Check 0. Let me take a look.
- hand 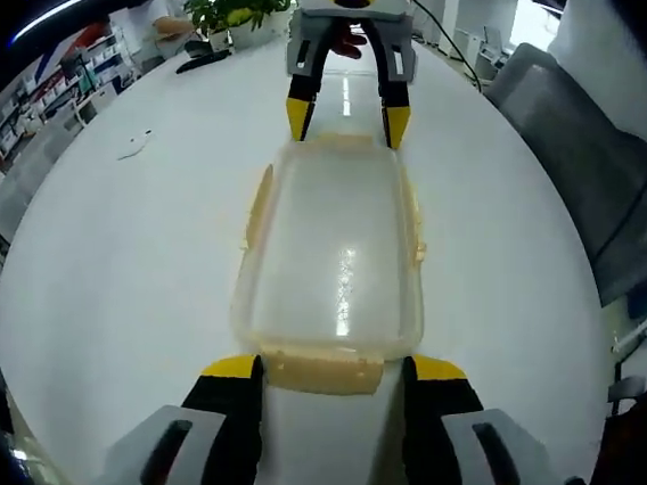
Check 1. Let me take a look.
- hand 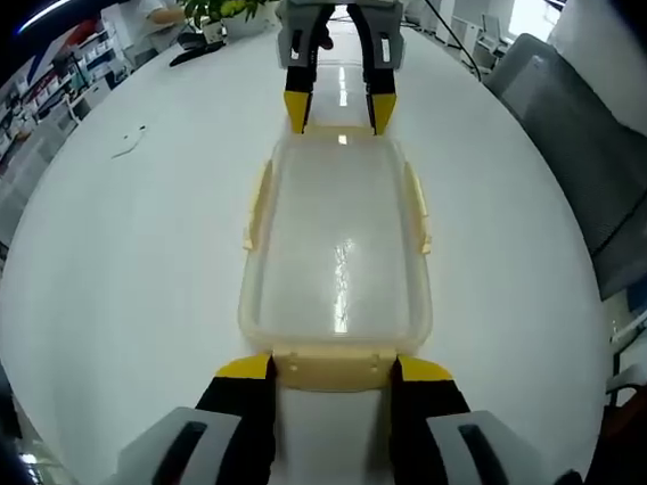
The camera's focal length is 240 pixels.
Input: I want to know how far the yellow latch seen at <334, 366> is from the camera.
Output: about 10.6 cm
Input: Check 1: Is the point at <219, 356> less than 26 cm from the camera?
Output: yes
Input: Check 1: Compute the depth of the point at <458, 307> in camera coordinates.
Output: about 13.4 cm
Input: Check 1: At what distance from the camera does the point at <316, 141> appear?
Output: about 19.9 cm
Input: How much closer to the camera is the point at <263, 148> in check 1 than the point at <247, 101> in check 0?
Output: 7.5 cm
